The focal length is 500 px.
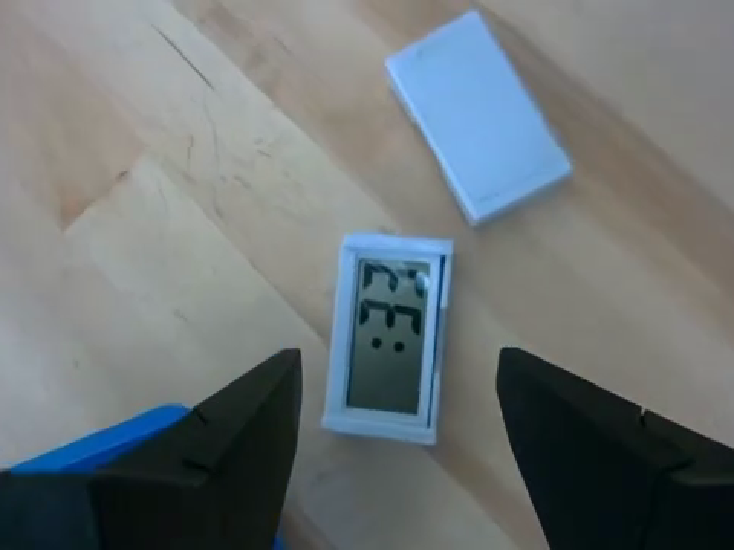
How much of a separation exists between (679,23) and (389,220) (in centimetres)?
11.5

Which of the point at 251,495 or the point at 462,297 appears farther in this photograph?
the point at 462,297

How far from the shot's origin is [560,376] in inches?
3.56

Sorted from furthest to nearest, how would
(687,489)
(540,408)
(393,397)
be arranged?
(393,397) → (540,408) → (687,489)

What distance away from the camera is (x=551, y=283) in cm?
16.1

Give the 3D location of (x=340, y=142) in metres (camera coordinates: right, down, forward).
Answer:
(-0.009, -0.046, 0.172)

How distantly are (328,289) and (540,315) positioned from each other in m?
0.070

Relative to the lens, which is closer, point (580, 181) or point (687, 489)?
point (687, 489)

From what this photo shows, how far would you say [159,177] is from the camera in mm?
178

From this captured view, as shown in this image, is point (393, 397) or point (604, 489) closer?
point (604, 489)

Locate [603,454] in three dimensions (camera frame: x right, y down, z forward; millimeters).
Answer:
(33, 25, 69)

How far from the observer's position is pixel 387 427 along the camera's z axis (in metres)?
0.147

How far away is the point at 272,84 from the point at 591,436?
0.154 meters

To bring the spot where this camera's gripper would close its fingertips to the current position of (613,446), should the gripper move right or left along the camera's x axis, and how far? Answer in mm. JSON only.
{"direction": "right", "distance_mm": 25}

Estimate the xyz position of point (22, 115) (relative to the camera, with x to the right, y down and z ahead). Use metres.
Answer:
(-0.133, -0.062, 0.187)

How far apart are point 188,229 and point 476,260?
10.1 centimetres

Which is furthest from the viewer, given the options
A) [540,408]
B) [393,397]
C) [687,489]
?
[393,397]

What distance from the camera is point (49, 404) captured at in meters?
0.174

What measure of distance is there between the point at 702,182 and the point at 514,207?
0.194ft

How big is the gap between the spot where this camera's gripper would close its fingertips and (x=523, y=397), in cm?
2.7

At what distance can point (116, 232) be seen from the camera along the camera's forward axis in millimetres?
178

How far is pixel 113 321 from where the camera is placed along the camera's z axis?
0.573 feet

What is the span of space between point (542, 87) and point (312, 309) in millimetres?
107

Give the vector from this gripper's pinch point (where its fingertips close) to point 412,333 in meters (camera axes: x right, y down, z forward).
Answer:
(0.006, -0.002, 0.042)

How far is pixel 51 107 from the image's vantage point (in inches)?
7.30

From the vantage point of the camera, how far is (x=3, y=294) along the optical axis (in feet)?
0.592

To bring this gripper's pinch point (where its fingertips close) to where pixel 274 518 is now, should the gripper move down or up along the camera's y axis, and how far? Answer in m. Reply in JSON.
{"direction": "down", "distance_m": 0.021}
